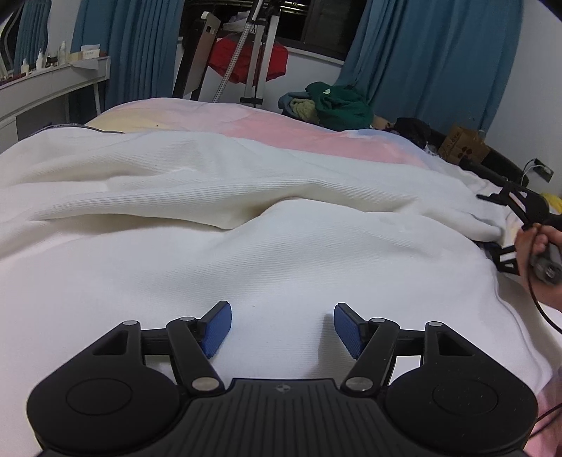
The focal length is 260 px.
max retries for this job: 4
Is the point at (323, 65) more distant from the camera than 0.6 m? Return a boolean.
true
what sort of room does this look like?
it looks like a bedroom with a big rumpled white sheet spread out.
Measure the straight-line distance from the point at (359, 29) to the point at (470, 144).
1.09 m
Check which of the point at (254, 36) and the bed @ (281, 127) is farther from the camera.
the point at (254, 36)
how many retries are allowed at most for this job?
up to 4 retries are allowed.
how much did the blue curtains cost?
i can't tell the price of the curtains from a photo.
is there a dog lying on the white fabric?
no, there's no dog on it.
